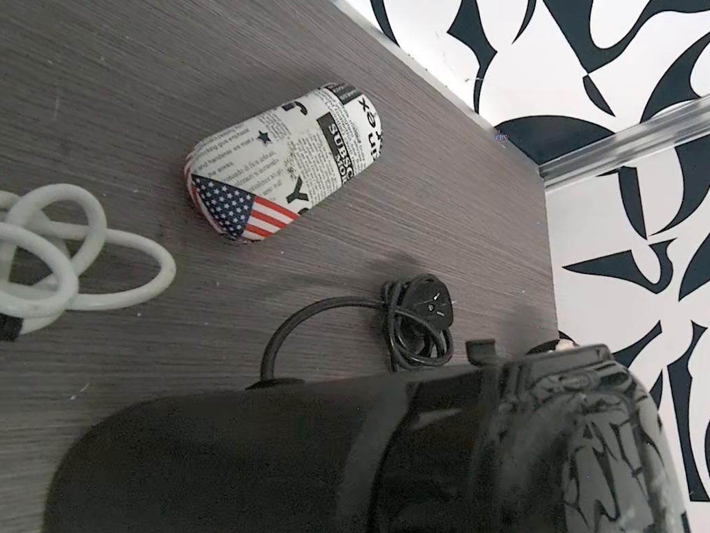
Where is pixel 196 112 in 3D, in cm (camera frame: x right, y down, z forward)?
(-9.2, -8.7, 32.5)

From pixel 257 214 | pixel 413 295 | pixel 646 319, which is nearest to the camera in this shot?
pixel 257 214

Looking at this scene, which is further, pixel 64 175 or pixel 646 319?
pixel 646 319

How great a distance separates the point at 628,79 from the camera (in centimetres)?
54.3

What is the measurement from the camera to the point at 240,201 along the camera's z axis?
0.292 meters

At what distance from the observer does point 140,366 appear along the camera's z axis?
0.876ft

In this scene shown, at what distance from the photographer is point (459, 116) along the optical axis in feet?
1.808

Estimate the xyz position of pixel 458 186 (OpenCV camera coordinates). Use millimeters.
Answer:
(119, -84, 512)

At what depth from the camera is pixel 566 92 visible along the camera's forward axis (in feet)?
1.885

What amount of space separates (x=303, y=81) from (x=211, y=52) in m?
0.072

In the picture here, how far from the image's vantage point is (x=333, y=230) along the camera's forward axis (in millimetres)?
374

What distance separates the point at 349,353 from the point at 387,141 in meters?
0.195

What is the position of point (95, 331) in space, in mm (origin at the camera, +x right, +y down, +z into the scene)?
(-120, 31, 259)

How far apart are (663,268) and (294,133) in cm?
53.2

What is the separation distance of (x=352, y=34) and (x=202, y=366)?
0.308 metres

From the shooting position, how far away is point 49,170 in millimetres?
267

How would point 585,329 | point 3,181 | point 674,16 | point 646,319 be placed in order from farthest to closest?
point 585,329 > point 646,319 > point 674,16 > point 3,181

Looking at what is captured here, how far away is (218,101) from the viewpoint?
0.338 m

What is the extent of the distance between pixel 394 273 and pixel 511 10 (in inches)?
11.53

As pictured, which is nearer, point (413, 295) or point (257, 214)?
point (257, 214)

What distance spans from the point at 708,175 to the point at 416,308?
0.484 metres

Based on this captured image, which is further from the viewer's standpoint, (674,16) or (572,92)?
(572,92)

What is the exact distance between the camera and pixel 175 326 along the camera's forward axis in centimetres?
28.3
